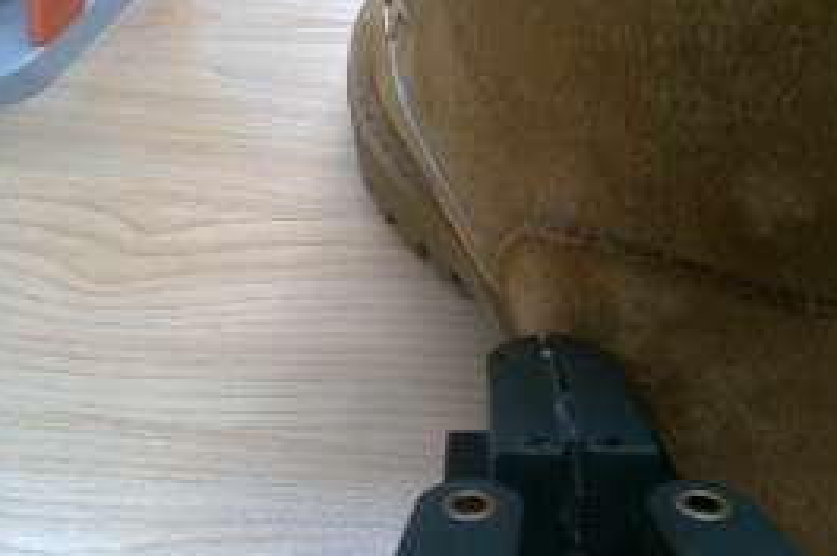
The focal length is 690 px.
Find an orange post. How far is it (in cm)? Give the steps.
Location: (52, 23)
Endpoints: (26, 11), (80, 11)
Size in pixels = 80 - 26 = 54 px
Real size: about 2.4 cm
Depth = focal length * real size / size in pixels = 690 * 2.4 / 54 = 30.7 cm
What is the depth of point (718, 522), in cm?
6.7
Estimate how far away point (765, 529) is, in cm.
6.6
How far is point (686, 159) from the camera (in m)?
0.092
